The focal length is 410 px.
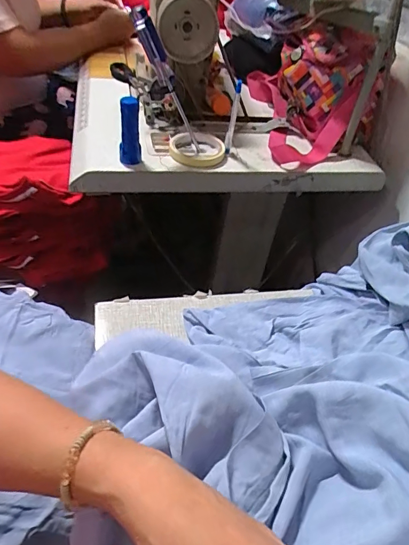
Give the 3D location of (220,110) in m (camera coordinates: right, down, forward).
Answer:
(0.034, -0.342, 0.875)

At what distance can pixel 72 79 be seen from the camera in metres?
1.317

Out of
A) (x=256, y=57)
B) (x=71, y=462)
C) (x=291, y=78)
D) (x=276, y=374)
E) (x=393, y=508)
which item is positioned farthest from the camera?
(x=256, y=57)

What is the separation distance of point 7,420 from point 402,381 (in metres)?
0.289

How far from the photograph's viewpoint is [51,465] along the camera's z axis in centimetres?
24.2

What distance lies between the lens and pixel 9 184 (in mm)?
687

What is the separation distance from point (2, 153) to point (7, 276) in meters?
0.276

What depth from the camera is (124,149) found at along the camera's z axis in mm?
633

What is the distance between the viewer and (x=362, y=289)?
0.481 m

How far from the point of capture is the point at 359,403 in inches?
12.67

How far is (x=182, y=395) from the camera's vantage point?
0.316 meters

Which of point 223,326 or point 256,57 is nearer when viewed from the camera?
point 223,326

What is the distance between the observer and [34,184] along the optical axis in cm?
66.8

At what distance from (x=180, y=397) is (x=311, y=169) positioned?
508mm

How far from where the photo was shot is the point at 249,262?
988 millimetres

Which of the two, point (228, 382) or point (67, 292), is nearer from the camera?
point (228, 382)

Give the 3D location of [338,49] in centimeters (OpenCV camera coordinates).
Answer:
(21.8, -36.1, 67.2)

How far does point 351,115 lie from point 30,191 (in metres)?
0.560

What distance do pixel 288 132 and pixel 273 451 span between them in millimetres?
632

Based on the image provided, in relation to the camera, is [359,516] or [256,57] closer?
[359,516]

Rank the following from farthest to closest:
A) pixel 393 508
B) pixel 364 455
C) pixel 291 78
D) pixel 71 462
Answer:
pixel 291 78
pixel 364 455
pixel 393 508
pixel 71 462

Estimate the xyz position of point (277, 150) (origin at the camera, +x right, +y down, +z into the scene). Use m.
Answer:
(0.125, -0.208, 0.709)

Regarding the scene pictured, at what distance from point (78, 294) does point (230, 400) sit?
1.804ft
